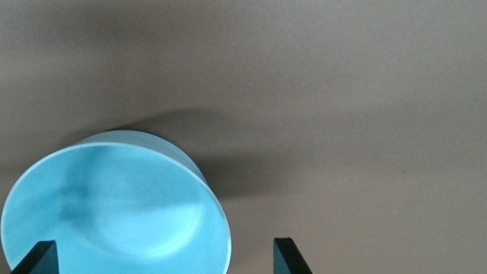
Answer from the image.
Operator: For the next grasp on the blue bowl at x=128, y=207, shift left or shift right?
Robot: left
Operator: Question for the scene: gripper goes 0.04 m ahead in its facing direction — is the blue bowl still beyond it? Return a boolean.
Robot: true
